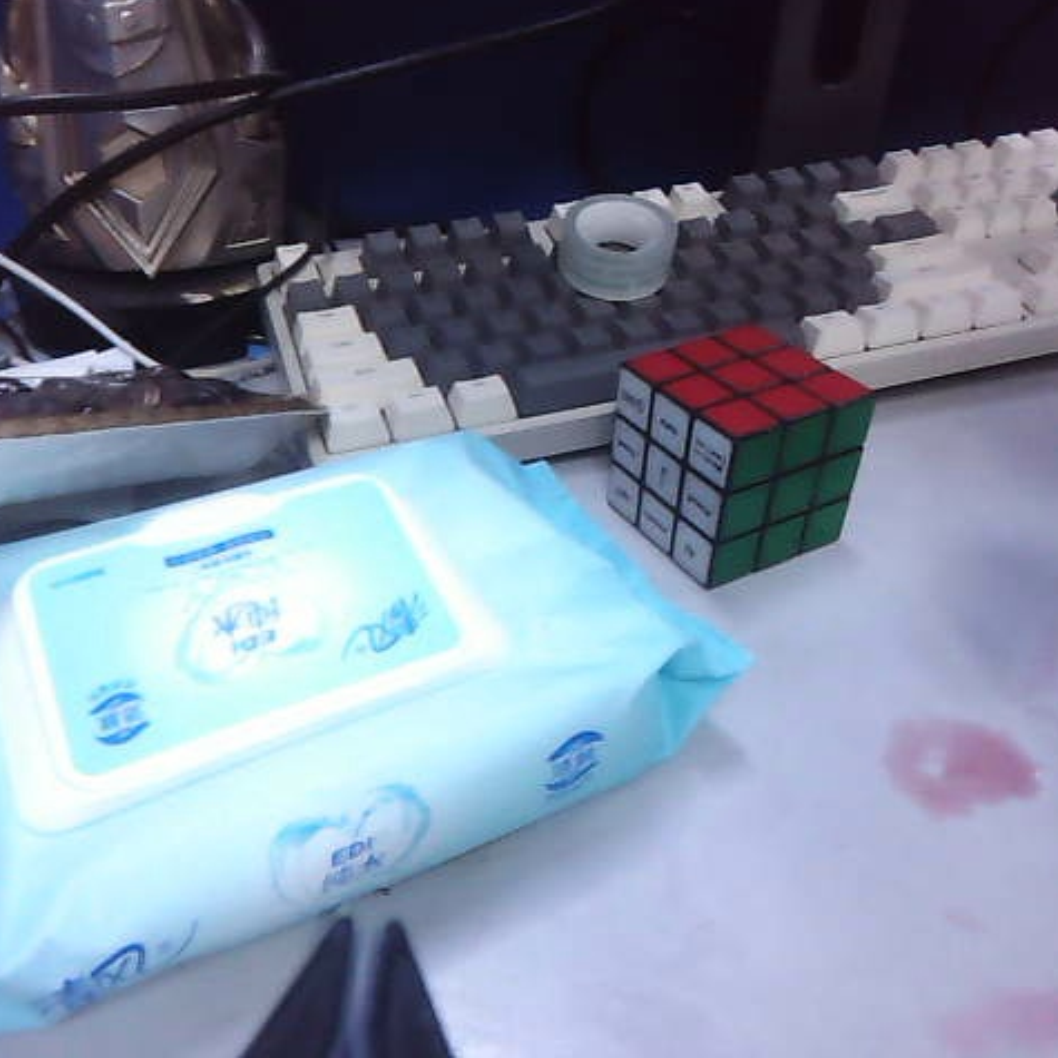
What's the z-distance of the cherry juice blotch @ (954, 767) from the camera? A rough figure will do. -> 26 cm
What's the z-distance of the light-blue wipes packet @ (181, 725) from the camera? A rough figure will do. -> 21 cm
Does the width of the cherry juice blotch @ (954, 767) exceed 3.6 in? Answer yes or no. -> No
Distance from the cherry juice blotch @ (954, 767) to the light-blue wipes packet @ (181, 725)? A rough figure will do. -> 19 cm
